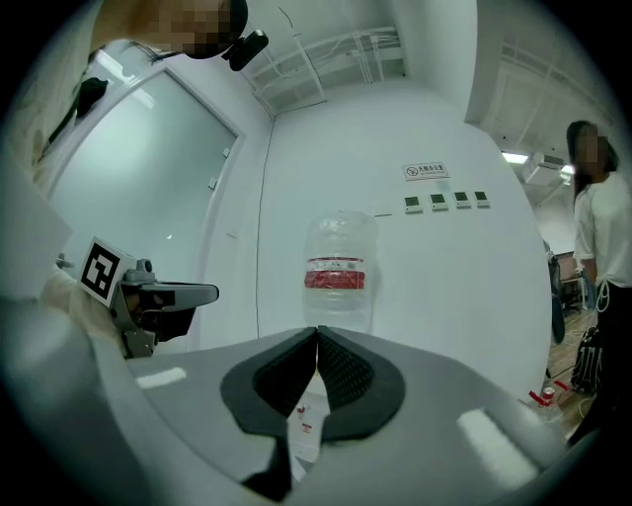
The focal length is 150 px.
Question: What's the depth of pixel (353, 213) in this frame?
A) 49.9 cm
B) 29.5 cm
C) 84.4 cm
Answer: A)

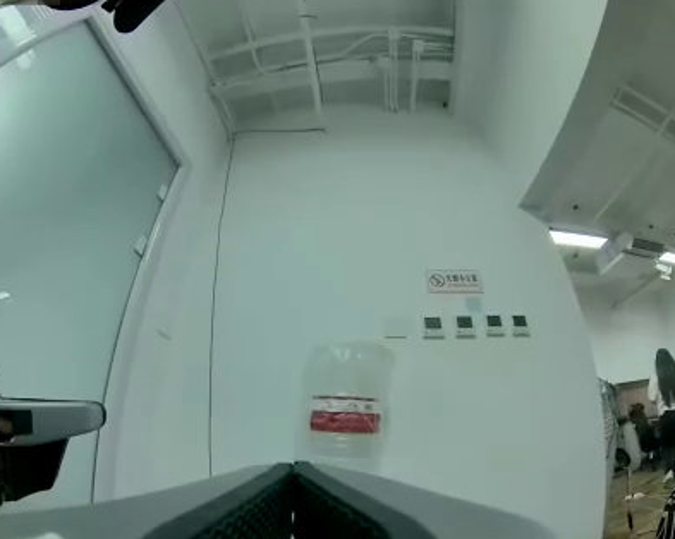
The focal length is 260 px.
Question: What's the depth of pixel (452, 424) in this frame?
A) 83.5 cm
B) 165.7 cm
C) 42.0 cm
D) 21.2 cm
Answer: A)

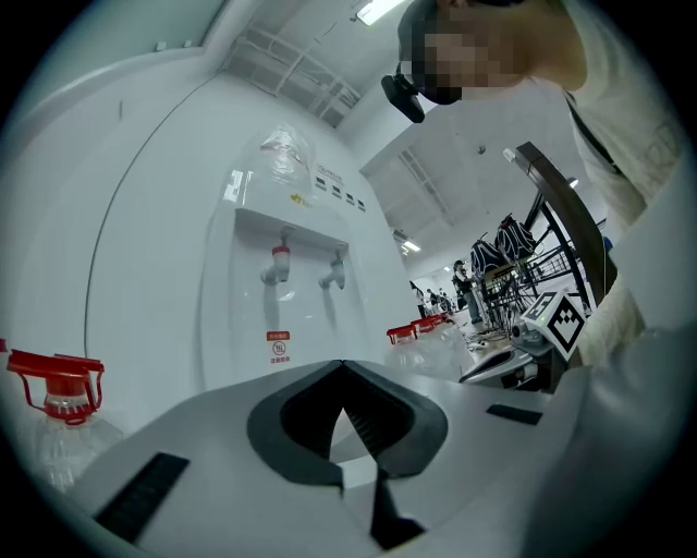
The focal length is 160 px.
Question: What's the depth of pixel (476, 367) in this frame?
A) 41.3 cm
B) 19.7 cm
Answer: B)

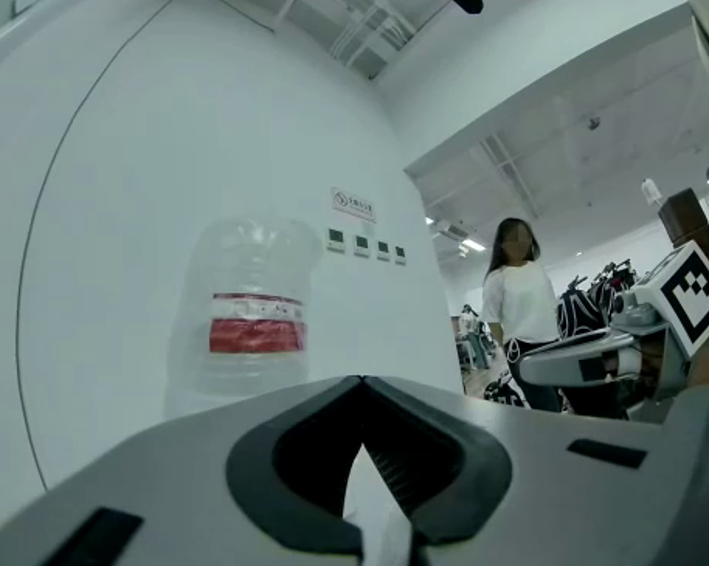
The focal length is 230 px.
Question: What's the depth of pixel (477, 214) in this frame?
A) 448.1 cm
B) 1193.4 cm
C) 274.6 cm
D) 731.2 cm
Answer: A)

